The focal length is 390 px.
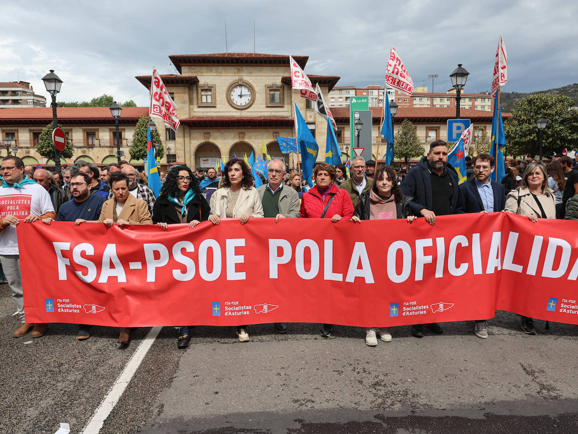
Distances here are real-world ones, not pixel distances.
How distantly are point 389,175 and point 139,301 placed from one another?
3128 millimetres

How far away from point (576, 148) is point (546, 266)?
1549 inches

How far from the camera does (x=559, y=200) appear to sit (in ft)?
22.9

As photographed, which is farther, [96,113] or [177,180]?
[96,113]

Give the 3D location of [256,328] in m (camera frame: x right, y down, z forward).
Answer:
(-0.39, 1.34, 4.76)

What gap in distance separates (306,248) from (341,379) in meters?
1.47

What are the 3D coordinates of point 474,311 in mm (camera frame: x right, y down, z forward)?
(2060, 1056, 4357)

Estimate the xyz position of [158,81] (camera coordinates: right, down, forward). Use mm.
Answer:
(-2920, -3044, 8874)

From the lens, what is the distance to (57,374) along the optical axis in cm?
363

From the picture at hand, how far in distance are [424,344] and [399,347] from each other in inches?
11.5

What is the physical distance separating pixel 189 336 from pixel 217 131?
133ft

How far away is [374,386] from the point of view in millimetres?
3331

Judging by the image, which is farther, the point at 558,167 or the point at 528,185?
the point at 558,167

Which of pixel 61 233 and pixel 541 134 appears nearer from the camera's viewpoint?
pixel 61 233

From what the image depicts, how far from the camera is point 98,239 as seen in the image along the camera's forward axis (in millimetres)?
4481

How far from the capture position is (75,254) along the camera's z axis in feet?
14.7

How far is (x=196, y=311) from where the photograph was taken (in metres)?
4.38

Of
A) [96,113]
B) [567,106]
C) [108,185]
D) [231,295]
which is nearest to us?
[231,295]

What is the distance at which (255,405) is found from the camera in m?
3.06

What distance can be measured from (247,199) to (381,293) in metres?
1.86

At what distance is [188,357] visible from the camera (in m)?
3.95

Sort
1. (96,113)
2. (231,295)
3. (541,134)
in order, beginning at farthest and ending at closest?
1. (96,113)
2. (541,134)
3. (231,295)

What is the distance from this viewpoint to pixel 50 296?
4515 millimetres
